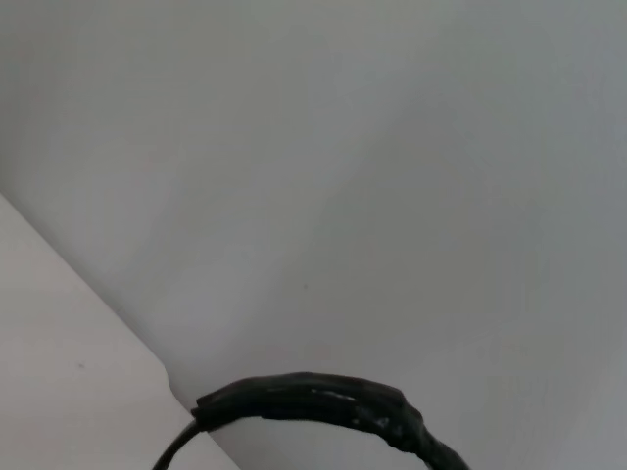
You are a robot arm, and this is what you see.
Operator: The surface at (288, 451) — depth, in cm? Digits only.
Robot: 52
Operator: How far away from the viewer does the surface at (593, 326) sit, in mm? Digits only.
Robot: 408
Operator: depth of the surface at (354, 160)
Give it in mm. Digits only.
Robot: 517
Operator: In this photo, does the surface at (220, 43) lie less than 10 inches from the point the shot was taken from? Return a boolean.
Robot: False
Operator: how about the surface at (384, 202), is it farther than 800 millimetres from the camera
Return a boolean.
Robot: False
